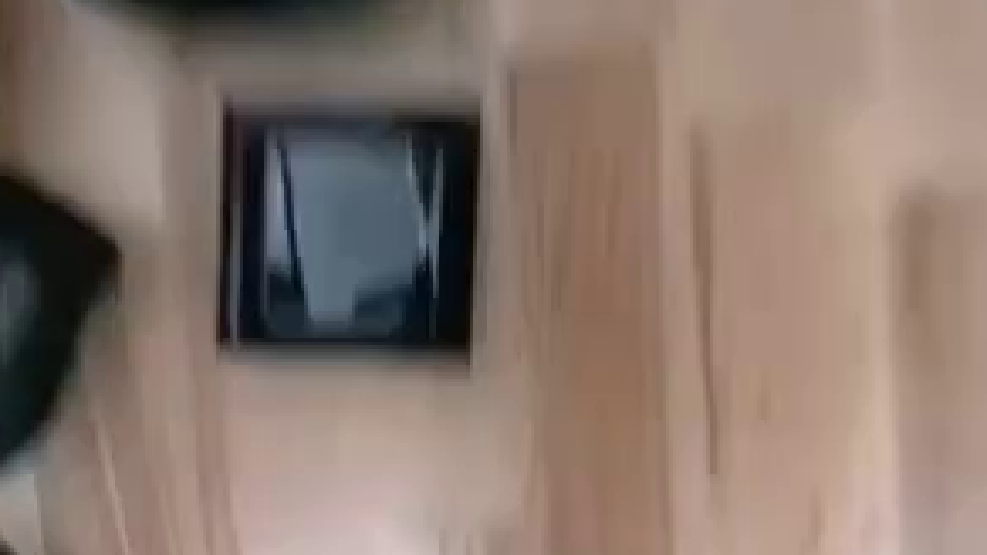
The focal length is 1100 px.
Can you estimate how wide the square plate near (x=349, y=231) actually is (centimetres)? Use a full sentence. From the image, the width of the square plate near (x=349, y=231) is estimated at 6.3 cm.
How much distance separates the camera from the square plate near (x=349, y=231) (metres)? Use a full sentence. The square plate near (x=349, y=231) has a depth from the camera of 0.272 m.
